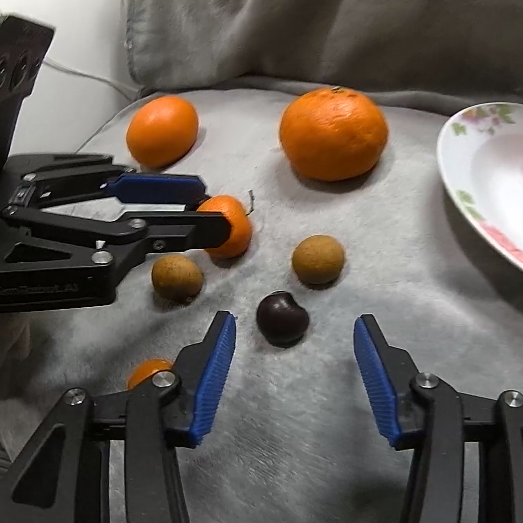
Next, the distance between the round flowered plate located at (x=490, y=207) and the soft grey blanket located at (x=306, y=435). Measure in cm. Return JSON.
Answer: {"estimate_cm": 15.5}
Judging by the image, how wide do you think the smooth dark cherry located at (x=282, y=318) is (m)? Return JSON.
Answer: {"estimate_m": 0.026}
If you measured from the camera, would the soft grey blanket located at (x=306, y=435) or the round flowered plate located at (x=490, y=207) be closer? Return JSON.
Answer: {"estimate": "soft grey blanket"}
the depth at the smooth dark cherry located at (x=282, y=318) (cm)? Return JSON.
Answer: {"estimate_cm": 13.4}
